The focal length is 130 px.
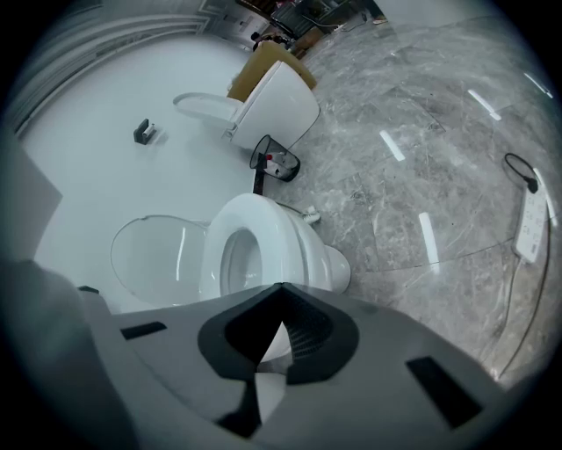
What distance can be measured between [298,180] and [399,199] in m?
0.596

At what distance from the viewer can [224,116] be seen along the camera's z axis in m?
0.760

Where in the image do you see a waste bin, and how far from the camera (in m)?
(276, 163), 0.806 m

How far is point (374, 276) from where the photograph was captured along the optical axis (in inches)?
14.99

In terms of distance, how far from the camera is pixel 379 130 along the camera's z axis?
45.1 cm

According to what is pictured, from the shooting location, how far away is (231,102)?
35.06 inches

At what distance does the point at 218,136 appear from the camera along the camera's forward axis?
1062 millimetres

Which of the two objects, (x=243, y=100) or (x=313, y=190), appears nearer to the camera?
(x=313, y=190)

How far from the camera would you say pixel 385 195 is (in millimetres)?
405

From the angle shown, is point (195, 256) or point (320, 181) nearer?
point (195, 256)

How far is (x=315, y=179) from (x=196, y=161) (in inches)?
36.13

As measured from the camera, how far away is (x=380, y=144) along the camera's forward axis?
442 millimetres

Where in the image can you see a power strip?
[532, 223]

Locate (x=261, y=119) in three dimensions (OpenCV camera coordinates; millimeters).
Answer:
(-150, -705, 779)

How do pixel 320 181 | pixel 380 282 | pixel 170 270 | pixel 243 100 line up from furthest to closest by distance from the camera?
pixel 243 100, pixel 320 181, pixel 170 270, pixel 380 282

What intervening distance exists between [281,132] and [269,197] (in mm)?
523

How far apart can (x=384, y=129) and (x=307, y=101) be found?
1.937 feet

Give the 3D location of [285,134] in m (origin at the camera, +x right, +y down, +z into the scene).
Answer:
(0.023, -0.669, 0.902)

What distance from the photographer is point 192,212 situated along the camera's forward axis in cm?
79.4
